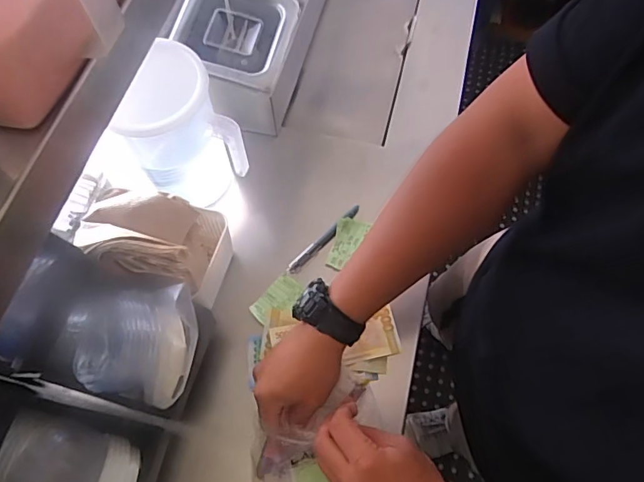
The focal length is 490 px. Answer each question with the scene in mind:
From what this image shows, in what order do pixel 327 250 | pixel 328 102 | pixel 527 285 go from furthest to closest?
pixel 328 102
pixel 327 250
pixel 527 285

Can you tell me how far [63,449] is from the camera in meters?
0.470

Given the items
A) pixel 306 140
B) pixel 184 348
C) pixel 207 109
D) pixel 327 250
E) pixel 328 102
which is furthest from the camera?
pixel 328 102

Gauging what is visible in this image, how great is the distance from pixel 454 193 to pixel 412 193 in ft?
0.121

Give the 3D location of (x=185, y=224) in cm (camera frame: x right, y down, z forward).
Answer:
(-17.6, -2.1, 62.5)

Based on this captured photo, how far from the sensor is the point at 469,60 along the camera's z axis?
837mm

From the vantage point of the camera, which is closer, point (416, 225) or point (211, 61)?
point (416, 225)

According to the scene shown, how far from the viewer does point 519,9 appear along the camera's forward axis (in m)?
1.923

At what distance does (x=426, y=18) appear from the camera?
887 millimetres

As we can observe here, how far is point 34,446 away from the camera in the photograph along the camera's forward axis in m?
0.476

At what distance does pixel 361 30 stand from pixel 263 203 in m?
0.516

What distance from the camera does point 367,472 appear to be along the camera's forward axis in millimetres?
429

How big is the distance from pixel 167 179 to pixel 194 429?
33.5 cm

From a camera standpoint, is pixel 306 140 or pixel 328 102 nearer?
pixel 306 140

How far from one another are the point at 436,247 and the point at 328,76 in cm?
73.6

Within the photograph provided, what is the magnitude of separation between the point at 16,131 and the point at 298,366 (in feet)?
1.033

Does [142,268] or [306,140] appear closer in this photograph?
[142,268]

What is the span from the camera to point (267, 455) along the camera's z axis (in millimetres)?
543

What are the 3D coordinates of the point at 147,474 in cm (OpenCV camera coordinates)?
(-18.8, 25.3, 52.4)

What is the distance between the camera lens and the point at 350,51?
3.505 feet

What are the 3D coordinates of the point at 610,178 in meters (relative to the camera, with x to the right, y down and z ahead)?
(0.190, -0.041, 0.320)

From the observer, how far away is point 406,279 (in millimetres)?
471

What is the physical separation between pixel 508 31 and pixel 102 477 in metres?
2.116
